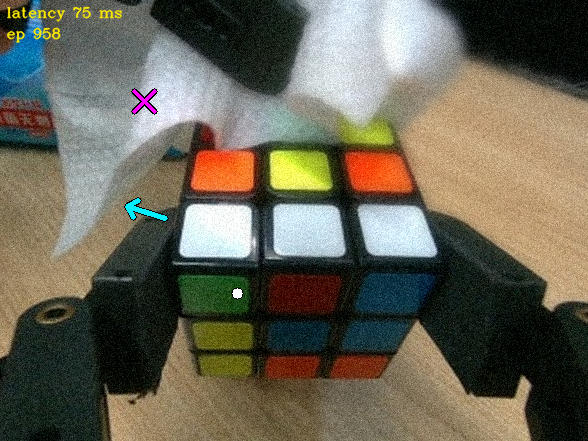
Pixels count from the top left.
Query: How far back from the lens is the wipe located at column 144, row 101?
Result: ~100mm
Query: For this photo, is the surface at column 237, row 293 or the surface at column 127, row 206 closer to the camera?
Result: the surface at column 237, row 293
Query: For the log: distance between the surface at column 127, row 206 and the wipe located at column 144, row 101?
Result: ~137mm
